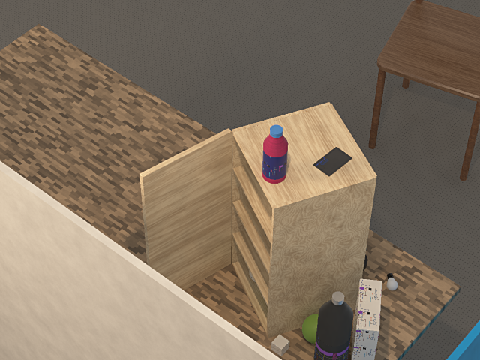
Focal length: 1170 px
**Question:** Please tell me the depth of the box at (367, 320) as seen from the camera. Roughly is fine.
**Answer:** Roughly 3.0 m.

**Question:** From the box at (367, 320), how far is the cube at (280, 345)? Roughly is fine.
**Answer:** It comes to 0.3 m.

**Question:** I'd like the distance from the camera to the card at (332, 161). Roughly is fine.
**Answer:** The card at (332, 161) sits about 2.9 m away.

**Question:** When you look at this picture and think about how far things are from the camera, which would you say is nearer, the surface at (25, 353) or the bottle at (274, 156)?
**Answer:** The bottle at (274, 156) is in front.

**Question:** Please determine how far apart the bottle at (274, 156) and the card at (332, 161) are. Roughly is fine.
**Answer:** That's roughly 0.2 m.

